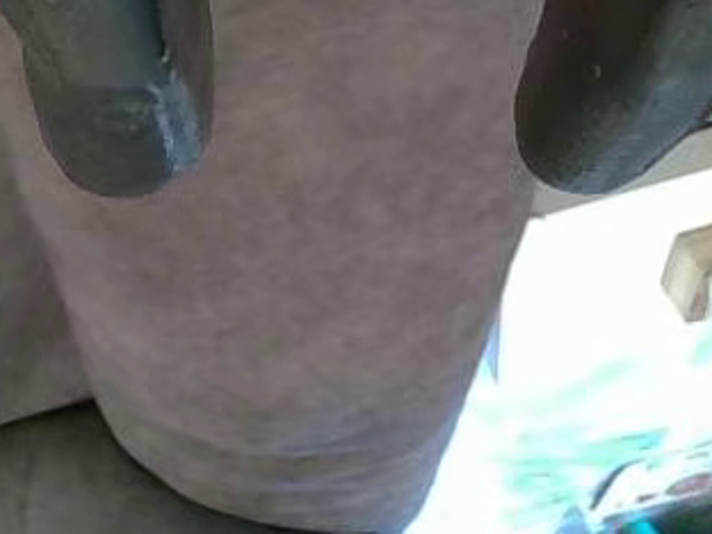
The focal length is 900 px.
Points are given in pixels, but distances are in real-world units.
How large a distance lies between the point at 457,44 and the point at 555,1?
264 millimetres

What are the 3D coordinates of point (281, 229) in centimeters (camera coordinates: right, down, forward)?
(-3.5, -1.8, 41.5)

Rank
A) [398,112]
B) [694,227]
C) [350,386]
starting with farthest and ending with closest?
[694,227]
[350,386]
[398,112]

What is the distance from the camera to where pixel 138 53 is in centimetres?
6.7

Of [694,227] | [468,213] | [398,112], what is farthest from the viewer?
[694,227]

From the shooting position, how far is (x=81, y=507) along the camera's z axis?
28.24 inches

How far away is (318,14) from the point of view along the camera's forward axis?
13.01 inches

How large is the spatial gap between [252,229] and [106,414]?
37.1 centimetres

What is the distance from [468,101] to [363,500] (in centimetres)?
43.4

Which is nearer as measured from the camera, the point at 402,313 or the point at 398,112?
the point at 398,112

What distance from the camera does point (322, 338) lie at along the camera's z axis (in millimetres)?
493

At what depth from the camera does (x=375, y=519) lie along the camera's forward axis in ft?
2.514

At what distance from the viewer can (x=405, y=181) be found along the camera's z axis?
0.402m

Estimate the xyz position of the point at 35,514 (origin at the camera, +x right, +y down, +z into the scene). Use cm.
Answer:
(-25.4, 19.5, 71.6)

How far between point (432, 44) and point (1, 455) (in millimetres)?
552

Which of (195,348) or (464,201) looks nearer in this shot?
(464,201)

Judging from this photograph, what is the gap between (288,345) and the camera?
49.6 centimetres

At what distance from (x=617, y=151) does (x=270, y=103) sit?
277 millimetres

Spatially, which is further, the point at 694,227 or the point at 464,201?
the point at 694,227

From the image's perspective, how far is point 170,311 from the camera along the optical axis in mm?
480

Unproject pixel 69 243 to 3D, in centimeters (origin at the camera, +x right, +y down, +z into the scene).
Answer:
(-15.3, -1.3, 47.2)

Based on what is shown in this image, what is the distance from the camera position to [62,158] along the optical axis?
0.090 meters

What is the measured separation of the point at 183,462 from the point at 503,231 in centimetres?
33.4
